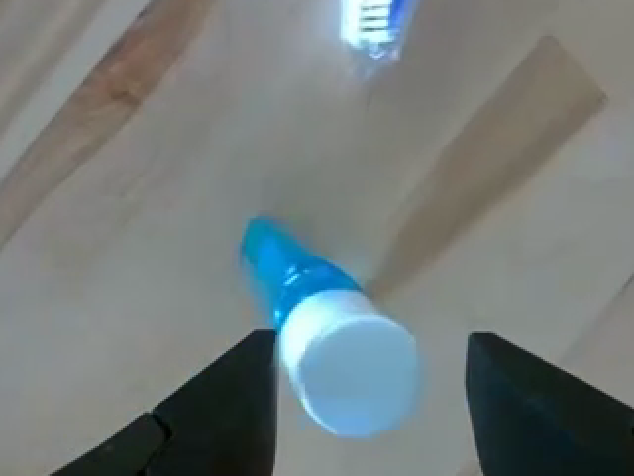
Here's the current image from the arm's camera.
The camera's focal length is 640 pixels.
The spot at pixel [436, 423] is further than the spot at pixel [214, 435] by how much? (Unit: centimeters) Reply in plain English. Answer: The spot at pixel [436, 423] is farther by 17.3 centimeters.
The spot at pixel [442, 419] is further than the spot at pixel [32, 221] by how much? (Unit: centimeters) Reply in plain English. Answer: The spot at pixel [442, 419] is farther by 4.3 centimeters.
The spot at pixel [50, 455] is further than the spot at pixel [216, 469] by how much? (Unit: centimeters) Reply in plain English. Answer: The spot at pixel [50, 455] is farther by 14.4 centimeters.
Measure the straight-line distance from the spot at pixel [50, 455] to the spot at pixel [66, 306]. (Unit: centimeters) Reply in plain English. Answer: Somewhere around 5.1 centimeters.
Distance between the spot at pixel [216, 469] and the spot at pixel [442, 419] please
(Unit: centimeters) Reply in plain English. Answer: About 19.1 centimeters apart.
